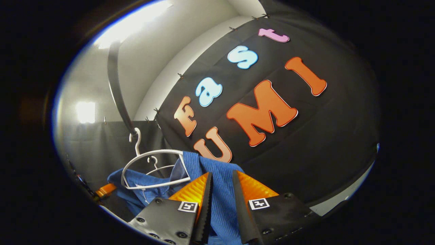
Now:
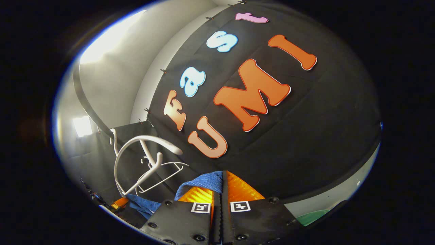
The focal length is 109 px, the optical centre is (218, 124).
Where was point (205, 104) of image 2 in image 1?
[217, 116]
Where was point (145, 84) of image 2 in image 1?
[157, 84]
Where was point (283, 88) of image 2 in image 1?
[291, 111]
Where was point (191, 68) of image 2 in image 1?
[209, 79]
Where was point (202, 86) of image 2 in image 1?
[217, 99]
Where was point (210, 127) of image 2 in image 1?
[219, 138]
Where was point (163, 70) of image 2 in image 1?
[180, 75]
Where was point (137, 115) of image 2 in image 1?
[145, 113]
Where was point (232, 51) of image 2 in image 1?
[251, 69]
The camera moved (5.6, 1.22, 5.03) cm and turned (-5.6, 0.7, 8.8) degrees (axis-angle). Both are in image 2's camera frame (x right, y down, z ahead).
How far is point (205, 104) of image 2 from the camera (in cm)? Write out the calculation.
Match in image 1: (217, 116)
Lens distortion: small
Without the rotation = (217, 116) rotated by (5.6, -0.7, -8.8) degrees = (214, 106)
Parallax in x = 214 - 205 = 9 px, too small to triangulate
Estimated depth ≈ 69.6 cm
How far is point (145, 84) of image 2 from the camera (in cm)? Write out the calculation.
Match in image 1: (157, 84)
Lens distortion: too large to triangulate
Estimated depth ≈ 178.0 cm
